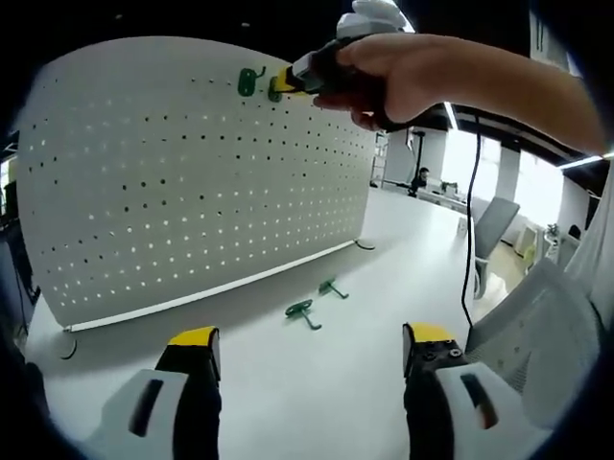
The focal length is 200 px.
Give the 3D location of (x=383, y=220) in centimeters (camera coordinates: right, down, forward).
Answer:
(31.2, -5.7, 81.8)

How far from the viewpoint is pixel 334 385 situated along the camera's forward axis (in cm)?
17.4

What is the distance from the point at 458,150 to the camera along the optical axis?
3892 mm

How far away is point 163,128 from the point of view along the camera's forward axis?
0.164 m

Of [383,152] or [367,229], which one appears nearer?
[367,229]

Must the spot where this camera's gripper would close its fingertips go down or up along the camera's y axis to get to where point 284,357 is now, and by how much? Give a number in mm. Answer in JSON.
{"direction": "down", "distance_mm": 95}

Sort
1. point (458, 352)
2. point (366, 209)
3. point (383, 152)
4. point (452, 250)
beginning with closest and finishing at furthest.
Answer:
point (458, 352) → point (452, 250) → point (366, 209) → point (383, 152)

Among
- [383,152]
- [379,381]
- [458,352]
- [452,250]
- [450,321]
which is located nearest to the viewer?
[458,352]

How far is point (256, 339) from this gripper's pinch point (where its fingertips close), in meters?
0.145

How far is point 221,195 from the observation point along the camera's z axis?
0.253 metres

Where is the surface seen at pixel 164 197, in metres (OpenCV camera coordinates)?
(-0.175, -0.044, 0.197)

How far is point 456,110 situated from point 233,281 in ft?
17.774

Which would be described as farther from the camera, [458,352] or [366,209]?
[366,209]

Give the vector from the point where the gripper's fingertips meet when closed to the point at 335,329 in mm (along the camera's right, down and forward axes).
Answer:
(38, 81, 134)

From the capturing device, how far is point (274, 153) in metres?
0.289

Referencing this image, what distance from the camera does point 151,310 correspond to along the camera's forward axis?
21.4cm

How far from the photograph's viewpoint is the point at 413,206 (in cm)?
128.8

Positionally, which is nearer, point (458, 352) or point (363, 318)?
point (458, 352)

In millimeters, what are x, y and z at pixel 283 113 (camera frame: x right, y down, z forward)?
(-40, -185, 270)

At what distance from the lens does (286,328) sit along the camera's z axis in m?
0.252

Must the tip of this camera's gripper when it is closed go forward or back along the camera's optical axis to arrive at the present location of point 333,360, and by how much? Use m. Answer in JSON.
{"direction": "forward", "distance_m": 0.083}

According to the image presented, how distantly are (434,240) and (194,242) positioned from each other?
75.7cm

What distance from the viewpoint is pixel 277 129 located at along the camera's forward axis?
10.86 inches

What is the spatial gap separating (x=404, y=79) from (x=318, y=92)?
4.96 inches

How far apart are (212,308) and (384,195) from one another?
1.543 m

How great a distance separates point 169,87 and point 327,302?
0.377 meters

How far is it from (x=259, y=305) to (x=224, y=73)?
1.094 feet
